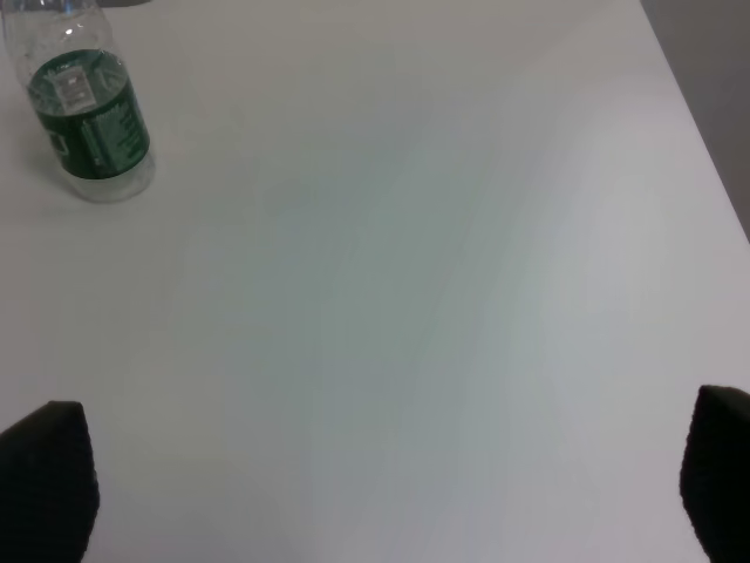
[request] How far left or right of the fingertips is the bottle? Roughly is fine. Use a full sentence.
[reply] Seen from the wrist camera, the bottle is offset from the fingertips by 147 mm left.
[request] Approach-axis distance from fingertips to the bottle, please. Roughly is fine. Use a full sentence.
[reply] The fingertips would draw level with the bottle after a forward move of 292 mm.
